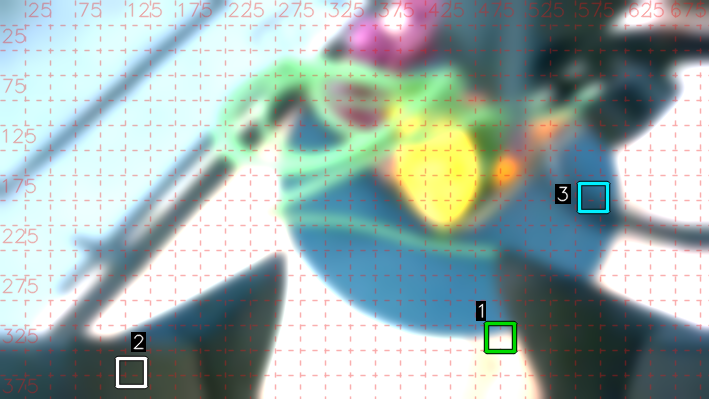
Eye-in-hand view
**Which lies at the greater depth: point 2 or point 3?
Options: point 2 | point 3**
point 3

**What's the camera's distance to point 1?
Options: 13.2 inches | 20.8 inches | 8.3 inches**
13.2 inches

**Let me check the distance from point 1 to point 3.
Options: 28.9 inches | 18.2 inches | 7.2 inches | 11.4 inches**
7.2 inches

